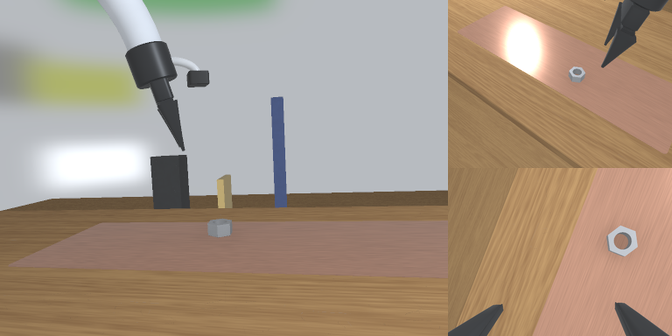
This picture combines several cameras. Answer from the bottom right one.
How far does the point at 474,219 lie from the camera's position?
108.9 centimetres

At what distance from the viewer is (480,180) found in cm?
108.5

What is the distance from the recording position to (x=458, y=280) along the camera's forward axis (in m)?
1.104

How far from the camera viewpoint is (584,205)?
0.257 meters

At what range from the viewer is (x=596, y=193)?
254mm

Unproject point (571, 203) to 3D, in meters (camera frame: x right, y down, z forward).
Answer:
(0.019, -0.077, 0.261)

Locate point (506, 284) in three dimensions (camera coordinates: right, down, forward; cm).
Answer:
(-8.7, 5.4, 27.9)

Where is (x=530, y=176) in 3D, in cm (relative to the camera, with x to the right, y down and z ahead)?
(-4.8, -12.5, 27.4)

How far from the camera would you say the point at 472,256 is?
1088mm

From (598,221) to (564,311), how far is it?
152mm

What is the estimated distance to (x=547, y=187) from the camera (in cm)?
26.8

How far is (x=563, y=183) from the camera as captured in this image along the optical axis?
0.865 ft

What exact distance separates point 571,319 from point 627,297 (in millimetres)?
93

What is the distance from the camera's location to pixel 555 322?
26.3 centimetres
